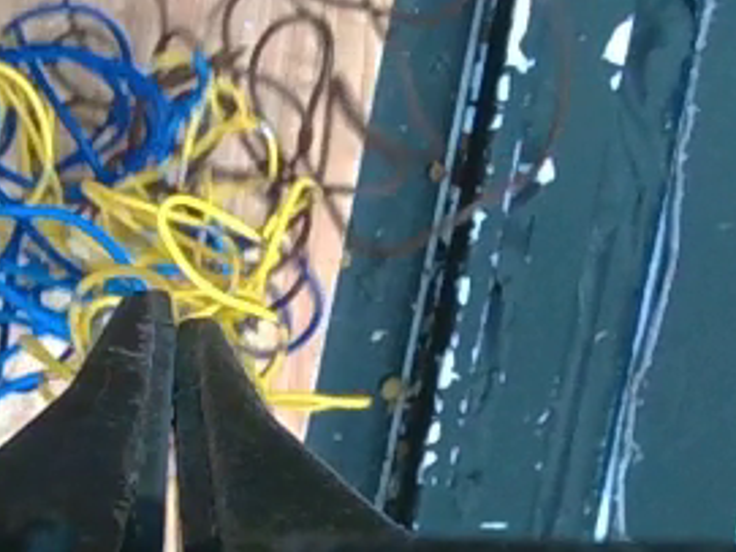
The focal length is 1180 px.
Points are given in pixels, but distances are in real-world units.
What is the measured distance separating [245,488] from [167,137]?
0.705ft

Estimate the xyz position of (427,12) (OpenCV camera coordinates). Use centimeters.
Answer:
(1.6, -7.3, 32.7)

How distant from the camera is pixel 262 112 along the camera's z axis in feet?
1.004

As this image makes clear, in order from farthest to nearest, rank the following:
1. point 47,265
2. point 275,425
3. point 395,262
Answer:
point 395,262 → point 47,265 → point 275,425

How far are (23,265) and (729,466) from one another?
237 mm

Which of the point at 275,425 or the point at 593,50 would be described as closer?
the point at 275,425

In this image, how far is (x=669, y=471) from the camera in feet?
1.265

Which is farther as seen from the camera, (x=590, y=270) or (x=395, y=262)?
(x=590, y=270)

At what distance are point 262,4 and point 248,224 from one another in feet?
0.189

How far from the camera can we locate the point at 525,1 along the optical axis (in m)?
0.340

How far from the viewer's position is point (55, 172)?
27.8 centimetres

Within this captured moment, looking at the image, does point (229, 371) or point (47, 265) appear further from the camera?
point (47, 265)

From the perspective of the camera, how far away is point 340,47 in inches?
12.36

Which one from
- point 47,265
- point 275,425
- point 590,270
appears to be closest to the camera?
point 275,425

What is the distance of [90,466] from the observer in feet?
0.295

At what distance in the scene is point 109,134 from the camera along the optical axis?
0.286 m

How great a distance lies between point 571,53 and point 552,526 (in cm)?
14.1

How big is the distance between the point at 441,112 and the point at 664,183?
0.253 feet

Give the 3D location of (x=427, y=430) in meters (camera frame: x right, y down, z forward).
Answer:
(0.016, 0.044, 0.349)

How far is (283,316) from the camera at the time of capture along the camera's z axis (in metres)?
0.317

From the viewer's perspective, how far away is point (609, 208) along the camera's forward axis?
36.3 cm

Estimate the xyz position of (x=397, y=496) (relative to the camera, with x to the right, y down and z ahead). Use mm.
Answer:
(7, 63, 349)

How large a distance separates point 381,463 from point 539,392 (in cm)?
5.3
